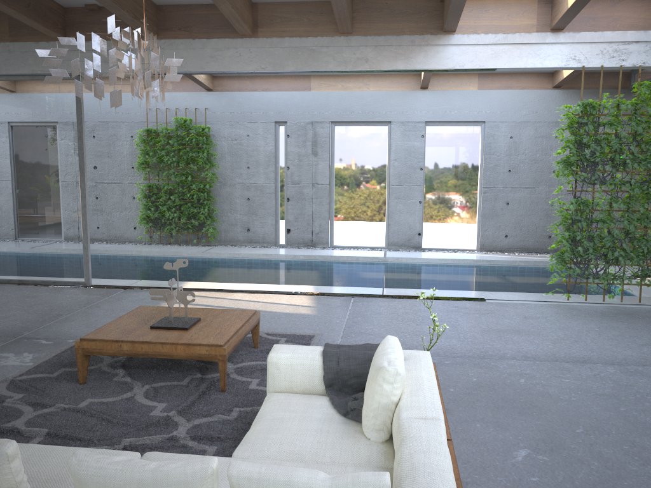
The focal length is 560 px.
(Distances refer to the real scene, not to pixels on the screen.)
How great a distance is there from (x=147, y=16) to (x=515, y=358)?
5427 mm

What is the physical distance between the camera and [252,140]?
1116 cm

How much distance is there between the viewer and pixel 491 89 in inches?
418

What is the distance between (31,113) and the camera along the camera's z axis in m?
7.30

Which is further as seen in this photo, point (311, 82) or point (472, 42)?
point (311, 82)

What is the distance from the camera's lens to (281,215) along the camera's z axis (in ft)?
37.3

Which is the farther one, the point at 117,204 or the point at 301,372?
the point at 117,204

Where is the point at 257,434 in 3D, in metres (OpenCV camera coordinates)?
(-0.33, 0.92, 2.71)

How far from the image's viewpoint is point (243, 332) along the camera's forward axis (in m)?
4.37

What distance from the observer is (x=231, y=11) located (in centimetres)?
590

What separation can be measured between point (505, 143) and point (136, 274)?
6992 mm

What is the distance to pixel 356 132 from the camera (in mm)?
10981

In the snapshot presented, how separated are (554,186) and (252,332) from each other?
7.78 m

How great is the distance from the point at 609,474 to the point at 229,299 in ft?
15.5

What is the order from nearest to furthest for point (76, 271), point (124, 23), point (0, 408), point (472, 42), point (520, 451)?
1. point (520, 451)
2. point (0, 408)
3. point (472, 42)
4. point (124, 23)
5. point (76, 271)

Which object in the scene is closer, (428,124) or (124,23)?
(124,23)

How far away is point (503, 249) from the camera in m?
10.9

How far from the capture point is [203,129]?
11094 millimetres

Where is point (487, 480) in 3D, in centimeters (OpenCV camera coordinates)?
(83, 121, 288)

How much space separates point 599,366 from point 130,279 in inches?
238

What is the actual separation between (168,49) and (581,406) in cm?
586

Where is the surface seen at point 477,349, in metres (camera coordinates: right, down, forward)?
(1.35, 0.94, 4.99)

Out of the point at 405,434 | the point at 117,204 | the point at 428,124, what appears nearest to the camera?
the point at 405,434
